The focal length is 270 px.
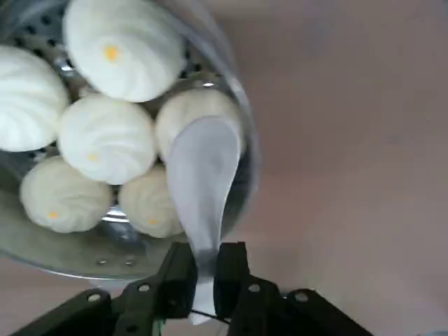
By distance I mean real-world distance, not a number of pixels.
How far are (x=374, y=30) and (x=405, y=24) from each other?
3.8cm

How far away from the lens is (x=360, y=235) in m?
0.563

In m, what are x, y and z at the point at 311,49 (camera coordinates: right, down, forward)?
(0.110, -0.157, 0.348)

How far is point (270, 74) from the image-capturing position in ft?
1.189

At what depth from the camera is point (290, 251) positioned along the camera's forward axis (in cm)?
57.6

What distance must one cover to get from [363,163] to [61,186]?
43.9 cm

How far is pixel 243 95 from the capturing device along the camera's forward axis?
163 millimetres

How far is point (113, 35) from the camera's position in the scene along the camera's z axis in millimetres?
166

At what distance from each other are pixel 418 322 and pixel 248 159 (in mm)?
950

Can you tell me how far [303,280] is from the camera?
0.641 metres

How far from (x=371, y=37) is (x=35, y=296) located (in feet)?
2.613

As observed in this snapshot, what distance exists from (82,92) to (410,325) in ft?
3.456

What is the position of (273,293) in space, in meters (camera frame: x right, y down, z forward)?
(0.018, 0.047, 0.103)

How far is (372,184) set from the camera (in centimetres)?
48.6

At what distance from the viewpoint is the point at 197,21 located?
0.177 metres

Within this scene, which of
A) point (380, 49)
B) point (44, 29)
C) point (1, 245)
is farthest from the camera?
point (380, 49)

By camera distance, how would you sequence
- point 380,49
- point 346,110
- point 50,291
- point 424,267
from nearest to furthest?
point 380,49 < point 346,110 < point 50,291 < point 424,267

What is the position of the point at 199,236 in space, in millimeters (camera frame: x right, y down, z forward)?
(-14, 33, 138)

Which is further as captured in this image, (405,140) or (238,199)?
(405,140)

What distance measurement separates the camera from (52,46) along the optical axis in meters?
0.213

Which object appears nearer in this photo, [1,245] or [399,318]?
[1,245]

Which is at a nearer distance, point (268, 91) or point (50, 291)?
point (268, 91)

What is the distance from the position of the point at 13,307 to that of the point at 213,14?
746 millimetres
